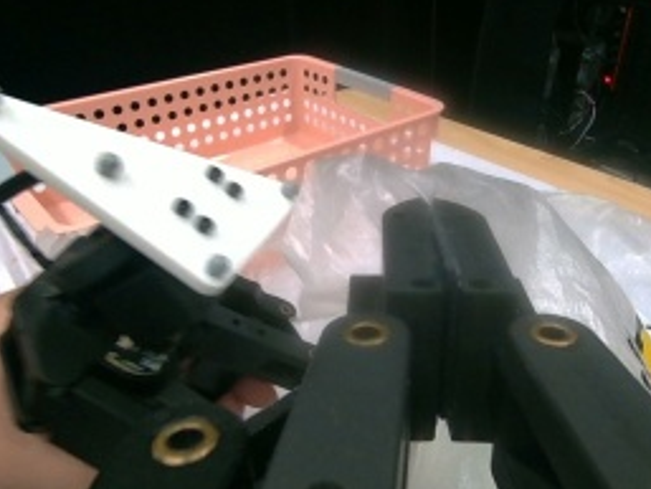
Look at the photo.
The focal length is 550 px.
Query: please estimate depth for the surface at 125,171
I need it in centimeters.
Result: 14.6
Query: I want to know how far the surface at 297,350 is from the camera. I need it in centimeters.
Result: 21.7
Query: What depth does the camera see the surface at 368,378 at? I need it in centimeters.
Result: 6.4
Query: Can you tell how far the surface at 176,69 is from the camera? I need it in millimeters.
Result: 1263
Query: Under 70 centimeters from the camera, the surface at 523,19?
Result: nope
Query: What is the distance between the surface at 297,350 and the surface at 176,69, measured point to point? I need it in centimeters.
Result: 117.7
